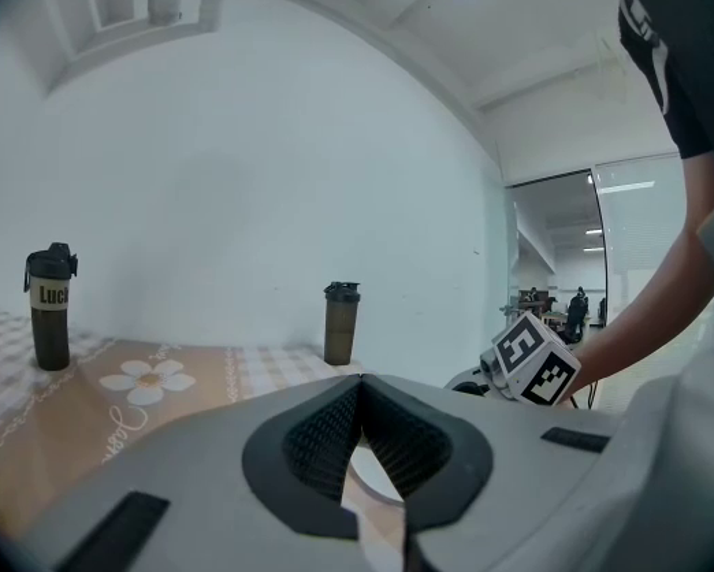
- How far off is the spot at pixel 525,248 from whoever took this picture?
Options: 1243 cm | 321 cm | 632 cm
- 321 cm
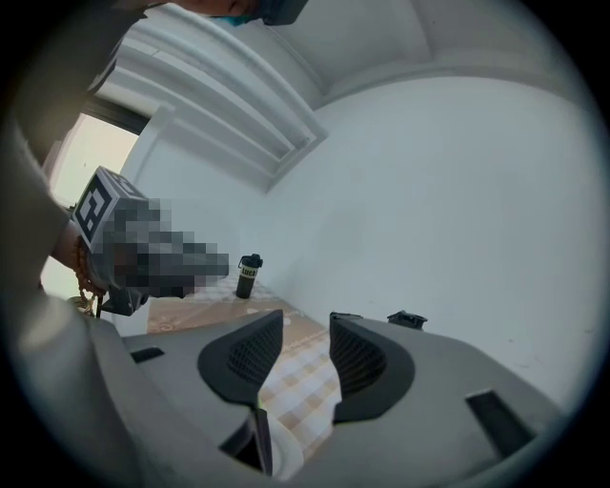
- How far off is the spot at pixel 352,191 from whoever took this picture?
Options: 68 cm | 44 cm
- 68 cm
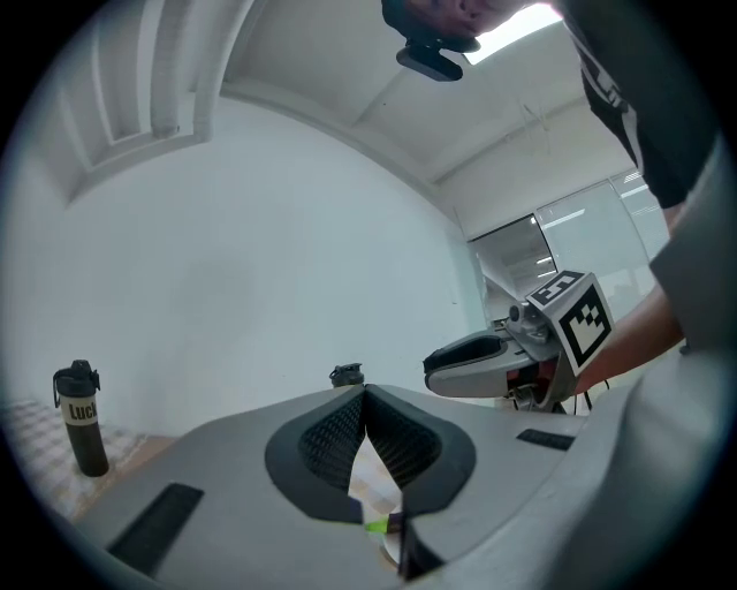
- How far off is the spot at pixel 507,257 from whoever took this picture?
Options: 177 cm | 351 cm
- 351 cm
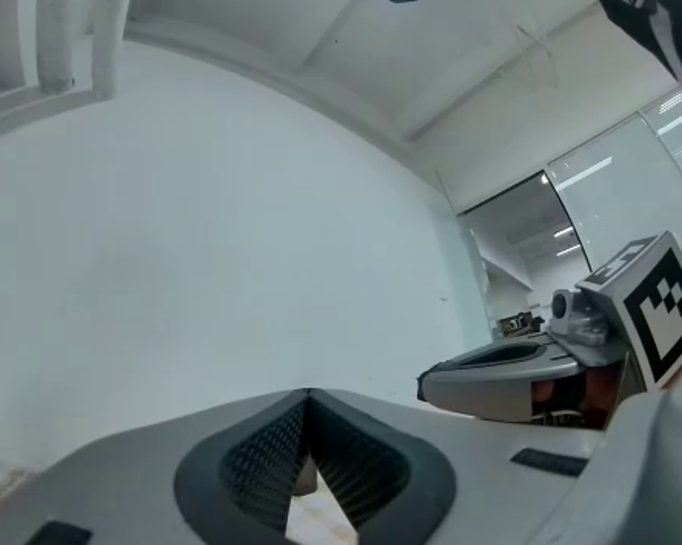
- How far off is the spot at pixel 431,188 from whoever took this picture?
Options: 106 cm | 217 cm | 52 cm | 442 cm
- 217 cm
